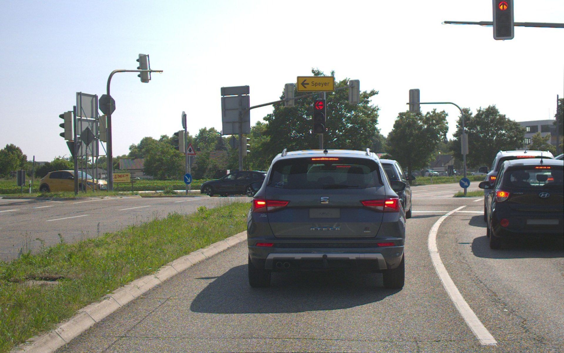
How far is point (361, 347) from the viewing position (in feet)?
26.5

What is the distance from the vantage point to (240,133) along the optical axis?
59947mm

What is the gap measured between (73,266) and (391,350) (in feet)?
17.5

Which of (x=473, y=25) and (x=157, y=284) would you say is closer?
(x=157, y=284)

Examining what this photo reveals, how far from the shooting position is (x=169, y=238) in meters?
16.8

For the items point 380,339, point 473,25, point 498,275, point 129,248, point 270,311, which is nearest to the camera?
point 380,339

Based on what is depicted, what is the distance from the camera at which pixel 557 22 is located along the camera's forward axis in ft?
102

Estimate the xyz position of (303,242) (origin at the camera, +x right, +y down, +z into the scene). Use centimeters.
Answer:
(25, 74, 1082)

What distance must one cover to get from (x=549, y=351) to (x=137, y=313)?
4.00m

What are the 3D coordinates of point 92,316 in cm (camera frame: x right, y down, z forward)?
(-170, 129, 912)

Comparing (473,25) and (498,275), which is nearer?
(498,275)

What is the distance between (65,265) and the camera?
41.1ft

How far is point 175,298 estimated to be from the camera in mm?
10877

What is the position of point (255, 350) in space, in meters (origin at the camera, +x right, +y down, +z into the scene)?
(-0.19, 1.39, 7.92)

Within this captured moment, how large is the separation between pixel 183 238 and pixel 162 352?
876 centimetres

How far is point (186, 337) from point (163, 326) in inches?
24.8

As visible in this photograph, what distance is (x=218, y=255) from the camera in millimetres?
15378

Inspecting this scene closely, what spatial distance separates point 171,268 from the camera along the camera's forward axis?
42.8 feet

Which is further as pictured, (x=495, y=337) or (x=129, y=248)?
(x=129, y=248)

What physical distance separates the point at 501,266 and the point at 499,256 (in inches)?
53.0

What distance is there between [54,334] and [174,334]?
41.5 inches

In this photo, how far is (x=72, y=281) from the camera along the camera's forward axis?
11.3m

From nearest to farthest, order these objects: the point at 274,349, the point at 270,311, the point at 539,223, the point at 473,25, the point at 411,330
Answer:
the point at 274,349 < the point at 411,330 < the point at 270,311 < the point at 539,223 < the point at 473,25
